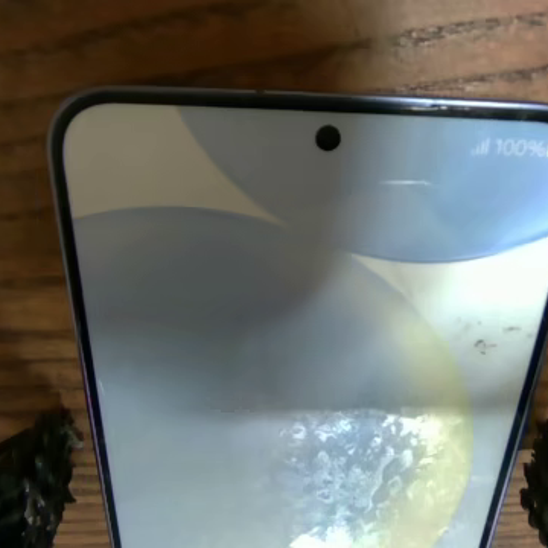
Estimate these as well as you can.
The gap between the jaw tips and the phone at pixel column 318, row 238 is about 4.3 cm.
